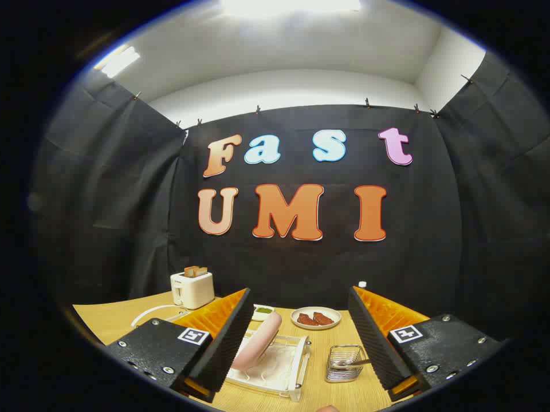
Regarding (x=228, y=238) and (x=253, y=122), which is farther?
(x=253, y=122)

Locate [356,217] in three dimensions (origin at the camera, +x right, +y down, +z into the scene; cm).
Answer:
(37.3, 5.7, 80.4)

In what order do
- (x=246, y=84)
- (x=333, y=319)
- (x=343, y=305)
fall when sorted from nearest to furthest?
(x=333, y=319) < (x=343, y=305) < (x=246, y=84)

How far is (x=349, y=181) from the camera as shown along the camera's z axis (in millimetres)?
855

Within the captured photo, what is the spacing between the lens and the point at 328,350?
351 mm

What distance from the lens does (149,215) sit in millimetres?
969

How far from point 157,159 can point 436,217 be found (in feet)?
5.458

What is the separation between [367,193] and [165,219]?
118.5 cm

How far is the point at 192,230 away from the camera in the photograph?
41.85 inches

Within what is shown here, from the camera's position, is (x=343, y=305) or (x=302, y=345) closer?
(x=302, y=345)

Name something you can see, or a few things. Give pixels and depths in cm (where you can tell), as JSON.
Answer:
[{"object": "toaster", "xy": [192, 289], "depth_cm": 61.4}, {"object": "white dish rack", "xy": [294, 366]}, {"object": "wooden table", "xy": [117, 321]}, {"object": "small wire basket", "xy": [344, 363]}, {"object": "pink plate", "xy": [258, 341]}]

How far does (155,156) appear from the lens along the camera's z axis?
1.018 metres

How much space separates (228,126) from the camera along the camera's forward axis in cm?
118.4

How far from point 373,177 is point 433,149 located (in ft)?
1.554

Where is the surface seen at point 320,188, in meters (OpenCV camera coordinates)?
(0.219, -0.099, 0.888)

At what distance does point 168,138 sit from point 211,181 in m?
0.541

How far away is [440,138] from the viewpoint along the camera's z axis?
0.736 meters

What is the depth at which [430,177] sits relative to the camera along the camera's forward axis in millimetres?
721
